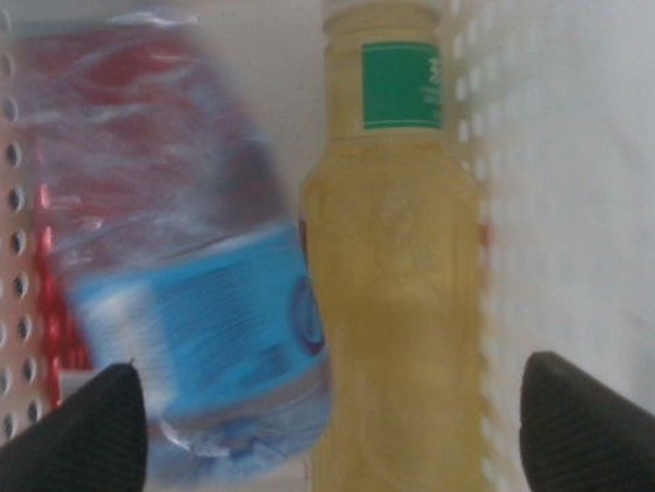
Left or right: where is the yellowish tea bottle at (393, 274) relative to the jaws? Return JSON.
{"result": "right"}

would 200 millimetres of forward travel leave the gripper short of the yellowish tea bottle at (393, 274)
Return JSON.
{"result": false}

